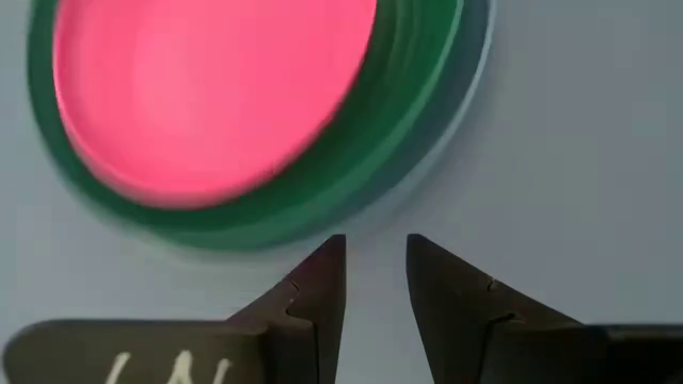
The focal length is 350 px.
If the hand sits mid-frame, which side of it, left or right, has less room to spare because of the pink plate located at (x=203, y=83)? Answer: left
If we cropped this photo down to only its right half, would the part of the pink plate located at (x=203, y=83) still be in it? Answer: no
